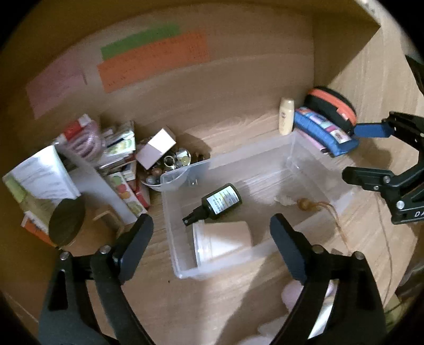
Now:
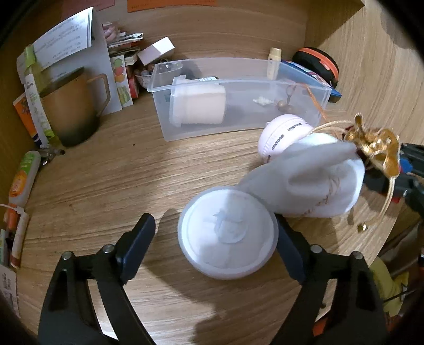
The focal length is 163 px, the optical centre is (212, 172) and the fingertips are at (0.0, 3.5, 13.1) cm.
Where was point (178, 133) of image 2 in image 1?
[208, 269]
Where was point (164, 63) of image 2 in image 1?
[170, 172]
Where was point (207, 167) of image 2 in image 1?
[240, 304]
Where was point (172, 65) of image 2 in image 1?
[180, 173]
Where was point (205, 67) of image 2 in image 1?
[217, 166]
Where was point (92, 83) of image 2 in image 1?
[101, 219]
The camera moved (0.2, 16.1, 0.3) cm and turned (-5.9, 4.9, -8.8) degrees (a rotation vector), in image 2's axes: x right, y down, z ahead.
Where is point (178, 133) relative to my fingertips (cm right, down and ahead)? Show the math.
Same point in image 1: (208, 269)
Lens distortion: too large to triangulate
Depth by eye ≈ 19.2 cm
Right of the camera = (x - centre x) · depth / focal length = (178 - 212) · 19.2 / 163 = -4.0 cm
Down from the camera = (y - centre y) · depth / focal length = (133 - 172) · 19.2 / 163 = -4.6 cm
From the fingertips = (right, down, depth) - fingertips = (-4.0, -4.6, 19.2) - (0.0, 3.5, 13.1) = (-4.0, -8.1, 6.1) cm
Is that point where the fingertips would close? no
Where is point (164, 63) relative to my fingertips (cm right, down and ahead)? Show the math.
Same point in image 1: (170, 172)
Lens distortion: too large to triangulate
Depth by eye ≈ 23.8 cm
Right of the camera ≈ -8.6 cm
Down from the camera ≈ -19.5 cm
From the fingertips = (right, down, depth) - fingertips = (-8.6, -19.5, 23.8) - (0.0, 3.5, 13.1) = (-8.6, -23.0, 10.7) cm
Is that point where the fingertips would close? no
